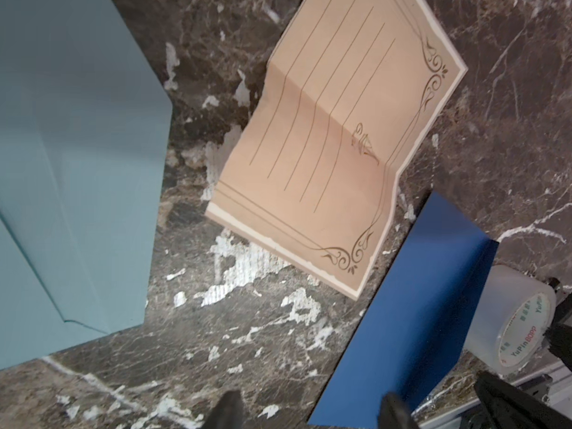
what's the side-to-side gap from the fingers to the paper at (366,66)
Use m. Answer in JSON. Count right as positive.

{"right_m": 0.036}

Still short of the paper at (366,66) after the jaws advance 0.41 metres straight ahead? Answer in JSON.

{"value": false}

